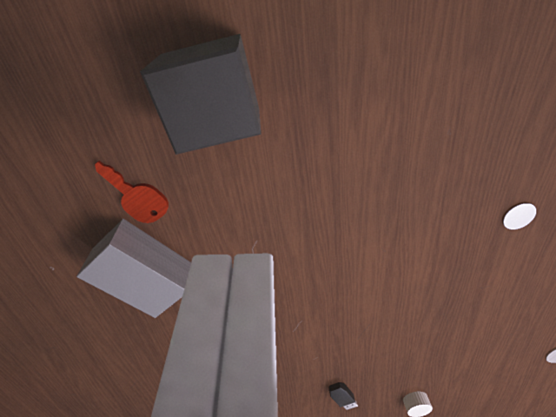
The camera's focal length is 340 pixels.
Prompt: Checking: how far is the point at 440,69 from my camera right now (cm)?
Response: 16.1 cm.

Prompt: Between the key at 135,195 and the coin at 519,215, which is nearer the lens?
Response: The key.

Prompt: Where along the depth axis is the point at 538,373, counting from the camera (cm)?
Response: 32.9 cm.

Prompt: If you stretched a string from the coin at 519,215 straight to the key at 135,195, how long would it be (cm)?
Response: 23.1 cm.

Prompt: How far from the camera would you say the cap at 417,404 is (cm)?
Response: 32.2 cm.

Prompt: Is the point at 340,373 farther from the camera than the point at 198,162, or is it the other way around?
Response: The point at 340,373.

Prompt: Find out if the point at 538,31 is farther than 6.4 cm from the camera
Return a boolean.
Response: True

